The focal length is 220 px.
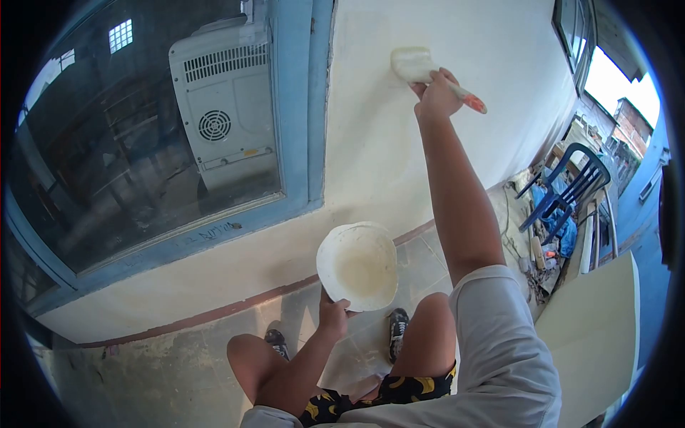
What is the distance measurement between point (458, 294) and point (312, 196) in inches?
15.22

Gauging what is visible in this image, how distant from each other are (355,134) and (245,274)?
1.697 feet

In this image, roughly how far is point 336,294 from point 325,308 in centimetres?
4.9

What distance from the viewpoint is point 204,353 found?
653mm

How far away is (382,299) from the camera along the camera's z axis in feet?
1.615

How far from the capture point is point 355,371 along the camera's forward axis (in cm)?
71.3

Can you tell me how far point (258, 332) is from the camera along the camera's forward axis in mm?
757

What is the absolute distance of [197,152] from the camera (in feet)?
1.743

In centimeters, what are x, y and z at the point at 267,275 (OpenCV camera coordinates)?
(-25.7, 20.8, 70.1)

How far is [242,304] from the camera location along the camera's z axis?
2.539 feet

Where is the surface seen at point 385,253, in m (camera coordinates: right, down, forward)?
(0.110, 0.100, 0.560)

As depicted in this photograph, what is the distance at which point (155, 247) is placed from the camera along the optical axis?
13.66 inches

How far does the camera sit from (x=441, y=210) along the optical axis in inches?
10.89

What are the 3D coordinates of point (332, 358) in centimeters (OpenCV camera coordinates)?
(-4.1, 57.8, 75.0)

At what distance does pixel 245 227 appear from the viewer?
47.1cm
